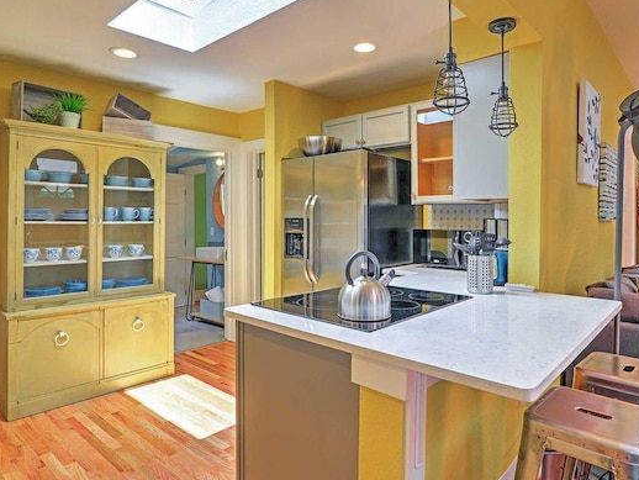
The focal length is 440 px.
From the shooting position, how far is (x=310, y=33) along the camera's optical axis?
8.80 feet

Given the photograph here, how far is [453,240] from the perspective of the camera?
334 cm

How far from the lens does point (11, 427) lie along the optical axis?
2.79 m

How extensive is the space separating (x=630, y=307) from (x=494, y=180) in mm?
955

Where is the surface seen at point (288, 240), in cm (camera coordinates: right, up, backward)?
(-25, 0, -362)

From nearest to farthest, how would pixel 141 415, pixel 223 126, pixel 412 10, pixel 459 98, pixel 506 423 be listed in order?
pixel 459 98
pixel 506 423
pixel 412 10
pixel 141 415
pixel 223 126

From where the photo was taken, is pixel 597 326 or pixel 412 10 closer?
pixel 597 326

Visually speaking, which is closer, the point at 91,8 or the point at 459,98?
the point at 459,98

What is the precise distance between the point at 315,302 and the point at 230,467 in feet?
3.77

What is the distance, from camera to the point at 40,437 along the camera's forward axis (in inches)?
104

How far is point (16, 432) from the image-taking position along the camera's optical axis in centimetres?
272

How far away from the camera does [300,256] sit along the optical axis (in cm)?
350

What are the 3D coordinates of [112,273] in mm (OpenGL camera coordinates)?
(-1616, -262, -3568)

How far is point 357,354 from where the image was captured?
1.17m

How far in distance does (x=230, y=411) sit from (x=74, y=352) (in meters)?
1.19

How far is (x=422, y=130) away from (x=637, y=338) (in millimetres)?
1821

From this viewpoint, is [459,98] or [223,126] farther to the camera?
[223,126]

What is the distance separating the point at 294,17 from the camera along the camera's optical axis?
2485 mm

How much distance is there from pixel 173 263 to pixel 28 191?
338 cm

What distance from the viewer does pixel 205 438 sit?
256cm

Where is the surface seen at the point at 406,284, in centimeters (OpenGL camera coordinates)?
(44, -22, -218)

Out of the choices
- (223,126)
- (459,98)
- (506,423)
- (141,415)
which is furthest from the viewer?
(223,126)

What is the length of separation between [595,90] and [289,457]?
9.26ft
